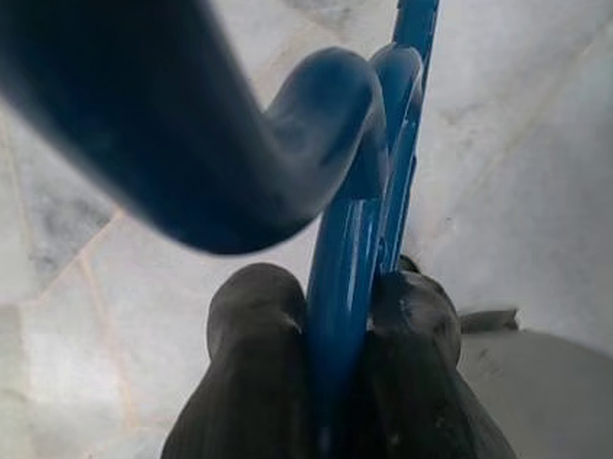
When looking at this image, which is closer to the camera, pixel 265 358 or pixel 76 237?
pixel 265 358

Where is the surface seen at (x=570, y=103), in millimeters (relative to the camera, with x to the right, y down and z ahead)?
(267, -126, 620)

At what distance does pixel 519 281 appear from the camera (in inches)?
24.16

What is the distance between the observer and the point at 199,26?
6.7cm

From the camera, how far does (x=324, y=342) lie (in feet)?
0.249

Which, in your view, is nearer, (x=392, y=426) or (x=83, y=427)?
(x=392, y=426)

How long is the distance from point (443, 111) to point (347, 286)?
574 mm

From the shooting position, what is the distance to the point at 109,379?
0.620m

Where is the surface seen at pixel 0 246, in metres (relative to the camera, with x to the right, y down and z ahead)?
(-0.335, 0.018, 0.629)

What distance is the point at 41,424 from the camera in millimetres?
621

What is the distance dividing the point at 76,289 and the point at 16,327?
0.263 feet

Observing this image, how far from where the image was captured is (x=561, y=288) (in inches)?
24.10

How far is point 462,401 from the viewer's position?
66 mm

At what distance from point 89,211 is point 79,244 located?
0.124 ft

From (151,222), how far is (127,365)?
0.593 meters

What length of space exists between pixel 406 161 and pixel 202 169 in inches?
2.86

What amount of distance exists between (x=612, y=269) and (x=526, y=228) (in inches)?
3.73

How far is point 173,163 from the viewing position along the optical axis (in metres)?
0.064

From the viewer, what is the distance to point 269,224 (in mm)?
72

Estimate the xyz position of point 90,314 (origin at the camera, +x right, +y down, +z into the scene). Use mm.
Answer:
(-233, 92, 622)

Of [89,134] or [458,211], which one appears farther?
[458,211]
